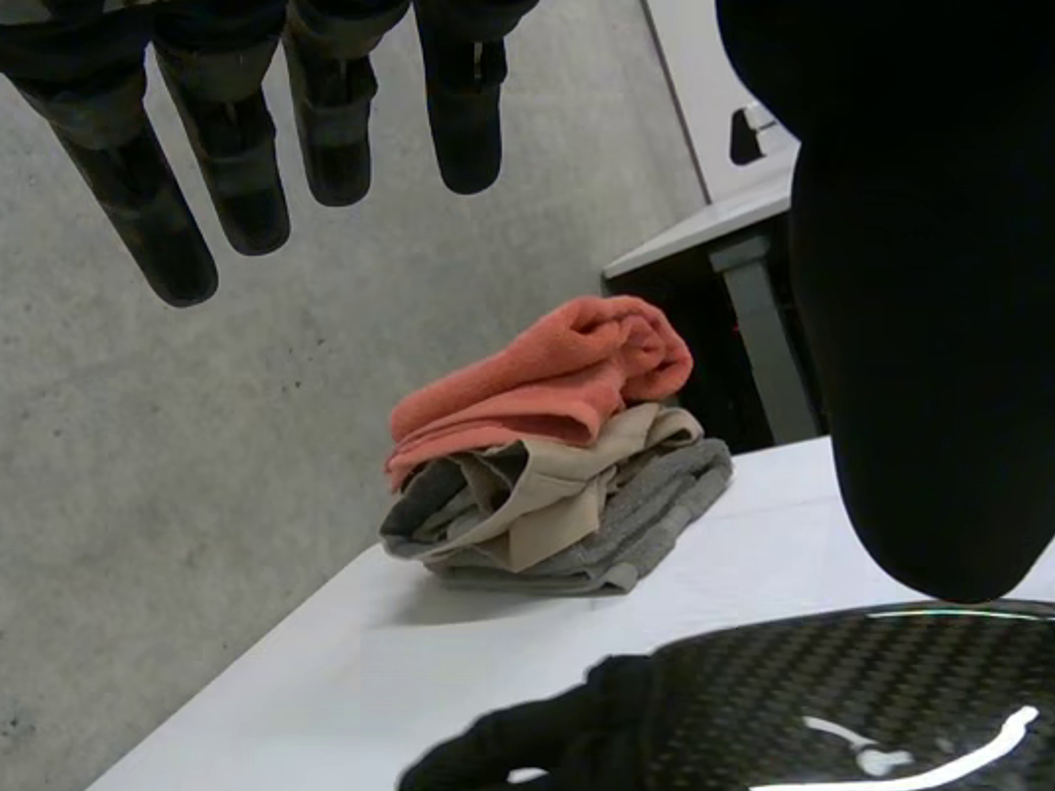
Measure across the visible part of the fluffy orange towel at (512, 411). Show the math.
Physical span ≈ 24.3 cm
Edge pixels: (392, 482), (666, 322)
Span in pixels = √((666 − 392)² + (482 − 322)²) = 317 px
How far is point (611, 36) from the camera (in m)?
2.074
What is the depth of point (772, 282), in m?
1.561
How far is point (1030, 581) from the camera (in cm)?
37.8
